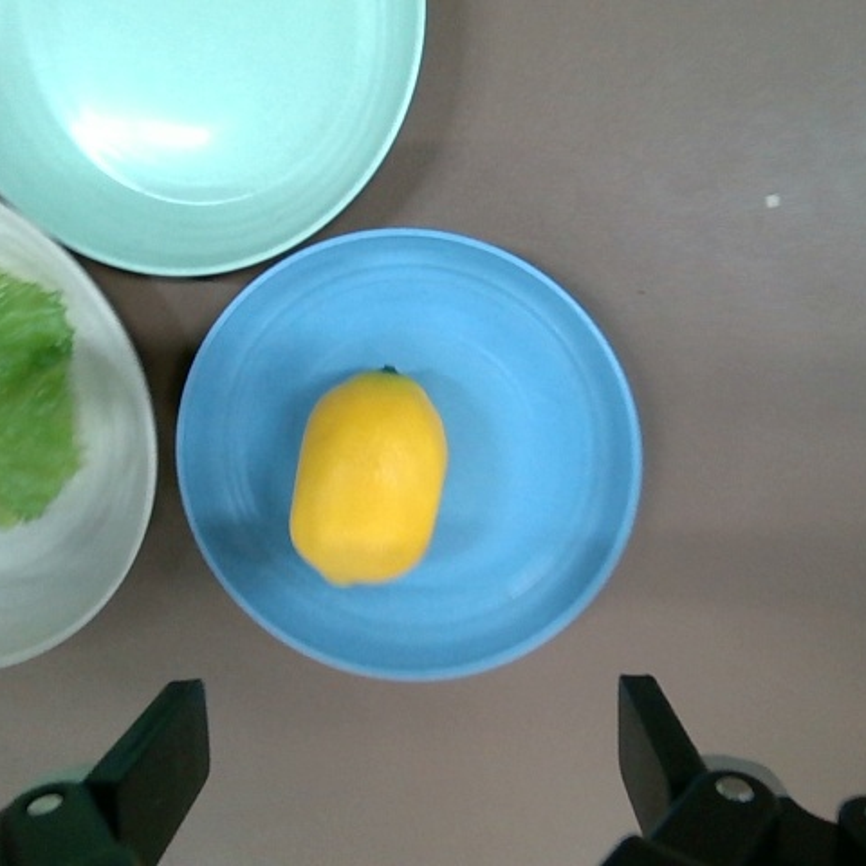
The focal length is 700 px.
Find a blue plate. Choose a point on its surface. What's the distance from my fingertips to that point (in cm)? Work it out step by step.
Where the fingertips would meet: pixel (413, 690), depth ≈ 16.4 cm
Blue plate: pixel (520, 374), depth ≈ 30.0 cm
Forward = object depth - fingertip depth = 30.0 - 16.4 = 13.6 cm
Right of the fingertips ≈ 3.7 cm
Down from the fingertips ≈ -8.6 cm
Distance = √(forward² + right² + down²) = √(13.6² + 3.7² + (-8.6)²) = 16.5 cm
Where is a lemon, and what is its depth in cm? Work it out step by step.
Location: (372, 459)
Edge pixels: (352, 584), (388, 367)
Apparent size = √((388 - 352)² + (584 - 367)²) = 220 px
True size ≈ 8.6 cm
Distance = focal length × true size / apparent size = 700 × 8.6 / 220 = 27.4 cm
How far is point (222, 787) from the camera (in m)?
0.367
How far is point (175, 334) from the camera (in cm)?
31.2
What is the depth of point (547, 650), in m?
0.342
